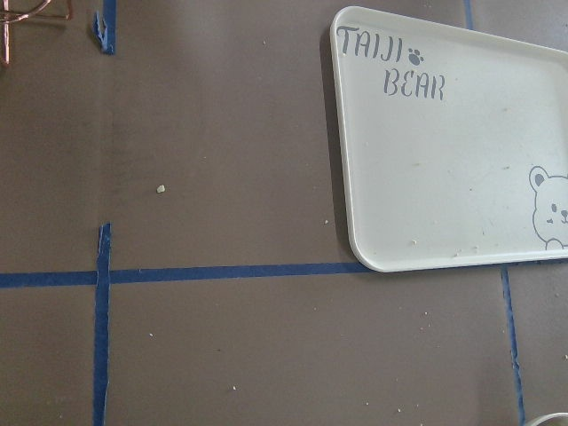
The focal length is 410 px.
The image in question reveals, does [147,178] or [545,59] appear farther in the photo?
[545,59]

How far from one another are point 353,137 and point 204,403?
0.875 feet

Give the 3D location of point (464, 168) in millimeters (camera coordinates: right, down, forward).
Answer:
(195, -51, 447)

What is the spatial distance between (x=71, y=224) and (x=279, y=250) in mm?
161

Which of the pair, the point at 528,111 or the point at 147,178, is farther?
the point at 528,111

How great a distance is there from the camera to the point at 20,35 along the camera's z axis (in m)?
0.305

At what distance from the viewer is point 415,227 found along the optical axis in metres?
0.409

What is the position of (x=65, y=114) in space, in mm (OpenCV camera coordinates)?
(-163, -75, 307)

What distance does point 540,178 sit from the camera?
0.490 m

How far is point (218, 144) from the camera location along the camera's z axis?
348 mm

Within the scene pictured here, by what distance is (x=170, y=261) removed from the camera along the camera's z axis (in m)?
0.319

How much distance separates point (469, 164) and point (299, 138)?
0.203 metres

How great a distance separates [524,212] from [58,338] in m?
0.478

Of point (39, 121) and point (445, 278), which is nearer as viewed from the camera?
point (39, 121)

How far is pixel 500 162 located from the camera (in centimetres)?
46.8

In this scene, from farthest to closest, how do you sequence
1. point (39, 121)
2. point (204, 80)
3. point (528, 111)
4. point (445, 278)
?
point (528, 111) → point (445, 278) → point (204, 80) → point (39, 121)

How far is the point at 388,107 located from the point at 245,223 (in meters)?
0.196

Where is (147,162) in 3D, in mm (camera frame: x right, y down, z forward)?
(-107, -41, 324)

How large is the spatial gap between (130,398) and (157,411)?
0.022 m

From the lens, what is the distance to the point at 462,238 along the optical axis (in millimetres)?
430

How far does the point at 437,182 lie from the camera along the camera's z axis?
43.0cm

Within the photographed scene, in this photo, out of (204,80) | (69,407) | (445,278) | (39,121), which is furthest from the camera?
(445,278)

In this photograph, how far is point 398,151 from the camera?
417 millimetres
